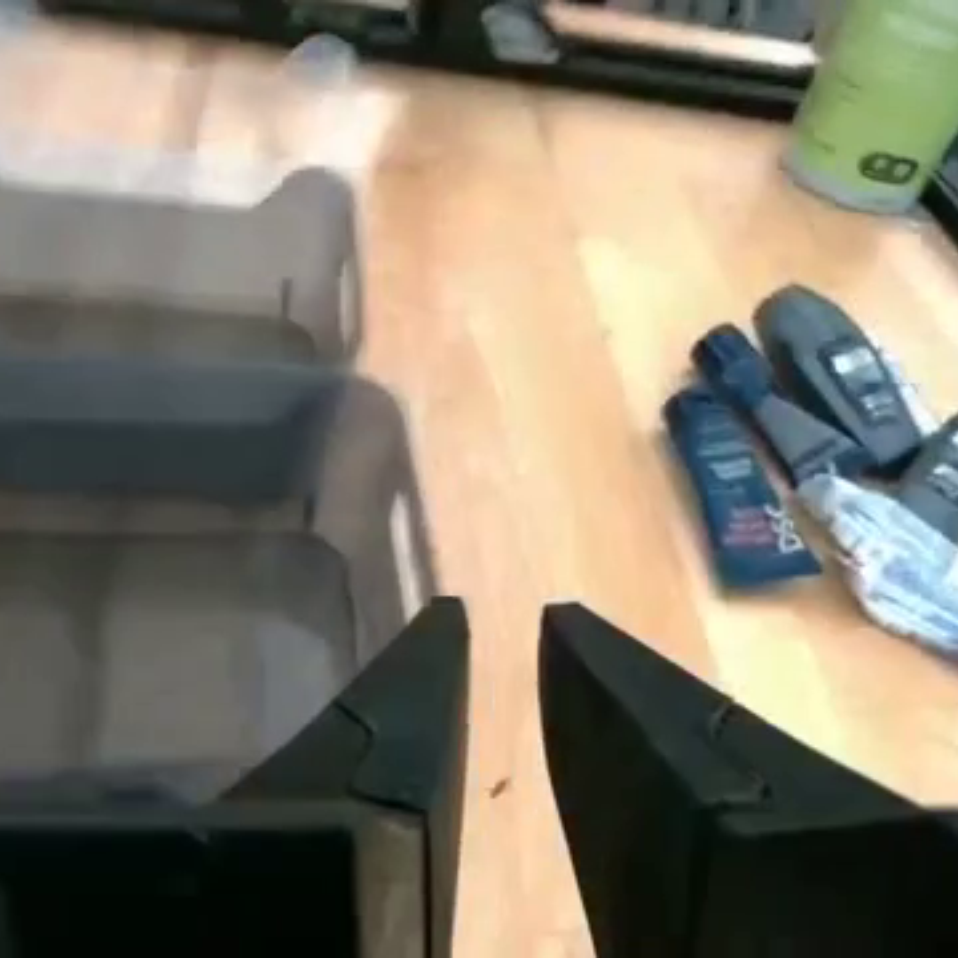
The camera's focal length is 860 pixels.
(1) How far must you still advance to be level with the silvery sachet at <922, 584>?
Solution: 9.3 inches
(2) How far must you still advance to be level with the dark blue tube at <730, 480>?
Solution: 10.8 inches
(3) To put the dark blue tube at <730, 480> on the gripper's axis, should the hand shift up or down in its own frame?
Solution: Down
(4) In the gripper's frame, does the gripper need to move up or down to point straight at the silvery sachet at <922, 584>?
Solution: Down
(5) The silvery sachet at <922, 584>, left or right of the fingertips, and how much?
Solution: 8.2 inches to the right
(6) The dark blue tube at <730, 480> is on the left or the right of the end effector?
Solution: Right
